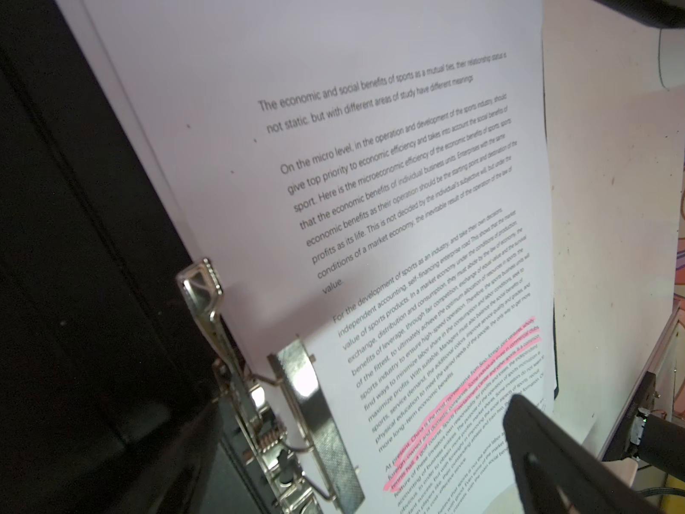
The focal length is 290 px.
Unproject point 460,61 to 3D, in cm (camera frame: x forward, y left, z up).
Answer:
(14.3, -6.1, 9.4)

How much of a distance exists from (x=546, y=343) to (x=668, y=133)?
0.38 meters

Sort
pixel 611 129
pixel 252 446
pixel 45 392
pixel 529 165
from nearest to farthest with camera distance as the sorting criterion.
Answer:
pixel 45 392, pixel 252 446, pixel 529 165, pixel 611 129

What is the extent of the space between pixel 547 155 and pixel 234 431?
0.808 feet

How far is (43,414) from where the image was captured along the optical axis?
0.261 ft

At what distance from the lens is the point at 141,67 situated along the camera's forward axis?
80mm

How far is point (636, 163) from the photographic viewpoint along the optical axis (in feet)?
1.02

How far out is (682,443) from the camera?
1.155ft

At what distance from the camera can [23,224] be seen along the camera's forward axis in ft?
0.24

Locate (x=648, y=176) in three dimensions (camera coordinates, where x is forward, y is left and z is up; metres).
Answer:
(0.339, -0.385, 0.095)

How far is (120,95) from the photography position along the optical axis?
7.9 centimetres

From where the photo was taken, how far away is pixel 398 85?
0.12 metres

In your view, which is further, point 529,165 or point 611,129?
point 611,129

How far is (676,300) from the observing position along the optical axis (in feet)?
1.75

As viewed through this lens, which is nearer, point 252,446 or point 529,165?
point 252,446

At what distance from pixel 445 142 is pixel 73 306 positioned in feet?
0.51

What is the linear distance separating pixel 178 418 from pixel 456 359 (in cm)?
14.2

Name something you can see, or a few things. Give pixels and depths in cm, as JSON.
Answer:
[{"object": "clip", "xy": [313, 401], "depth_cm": 9.0}]
